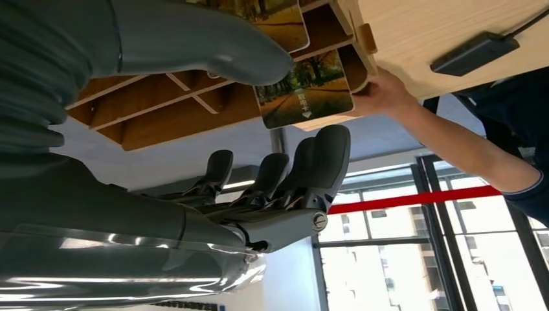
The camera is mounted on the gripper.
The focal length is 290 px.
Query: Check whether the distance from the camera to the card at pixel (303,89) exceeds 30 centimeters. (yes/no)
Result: no
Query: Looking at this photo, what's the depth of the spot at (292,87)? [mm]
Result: 150 millimeters
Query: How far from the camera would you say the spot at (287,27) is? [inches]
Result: 4.5 inches
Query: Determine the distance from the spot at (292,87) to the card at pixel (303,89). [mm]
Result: 6 millimeters
